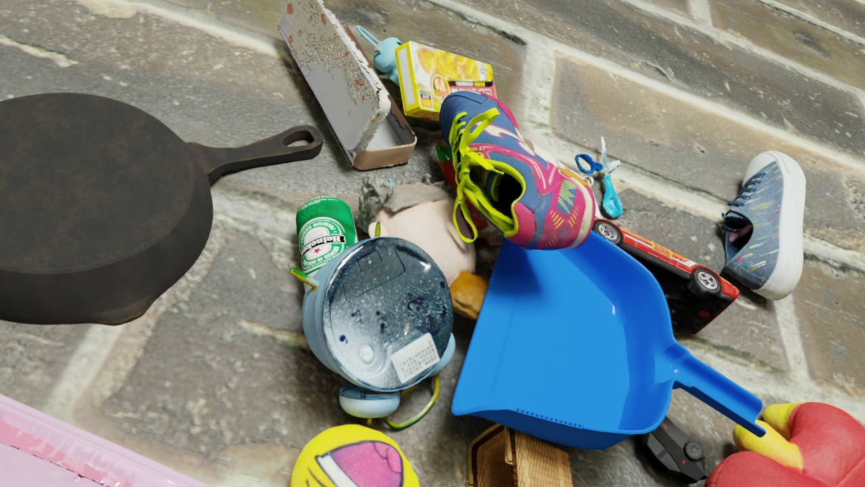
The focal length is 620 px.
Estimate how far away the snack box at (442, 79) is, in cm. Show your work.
Edge pixels: (398, 79), (493, 79)
Real size across the line of sight ≈ 10.9 cm
Size in pixels = 493 - 398 = 95 px
Distance from the camera = focal length × real size / size in pixels = 620 × 10.9 / 95 = 71.1 cm
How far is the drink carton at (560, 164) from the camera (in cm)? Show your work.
Edge pixels: (527, 138), (603, 218)
Real size across the line of sight ≈ 12.6 cm
Size in pixels = √((603 - 527)² + (218 - 138)²) = 110 px
Distance from the camera = focal length × real size / size in pixels = 620 × 12.6 / 110 = 71.0 cm
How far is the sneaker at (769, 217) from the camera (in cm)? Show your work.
Edge pixels: (770, 150), (764, 298)
Real size across the line of sight ≈ 18.3 cm
Size in pixels = √((770 - 764)² + (298 - 150)²) = 148 px
Distance from the camera = focal length × real size / size in pixels = 620 × 18.3 / 148 = 76.7 cm
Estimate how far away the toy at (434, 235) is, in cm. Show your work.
Edge pixels: (363, 178), (486, 288)
Real size across the line of sight ≈ 15.4 cm
Size in pixels = √((486 - 363)² + (288 - 178)²) = 165 px
Distance from the camera = focal length × real size / size in pixels = 620 × 15.4 / 165 = 57.9 cm
